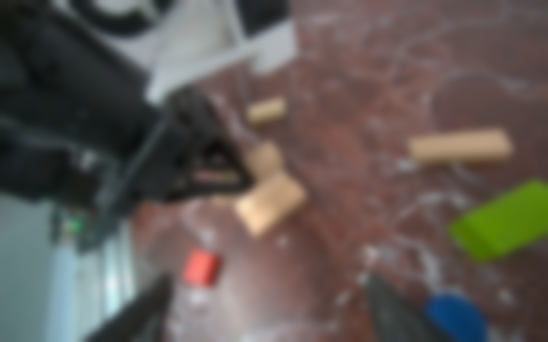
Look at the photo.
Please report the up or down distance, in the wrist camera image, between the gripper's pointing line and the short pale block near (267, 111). 0.030 m up
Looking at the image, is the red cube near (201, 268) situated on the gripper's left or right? left
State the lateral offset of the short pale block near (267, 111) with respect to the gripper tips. 0.004 m right
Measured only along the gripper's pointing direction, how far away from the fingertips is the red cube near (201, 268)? 0.087 m
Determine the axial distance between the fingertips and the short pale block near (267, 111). 0.257 m
